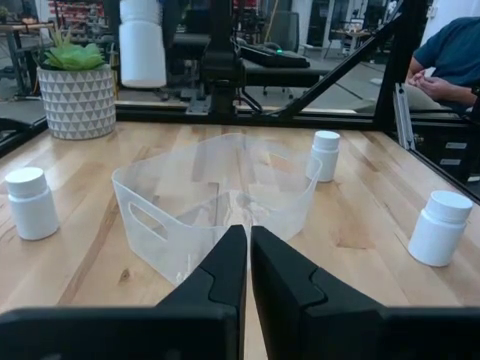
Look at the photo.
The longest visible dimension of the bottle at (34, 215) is 8 cm.
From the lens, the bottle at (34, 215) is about 34 cm away.
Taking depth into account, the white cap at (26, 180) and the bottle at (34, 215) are 4 cm apart.
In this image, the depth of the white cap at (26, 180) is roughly 33 cm.
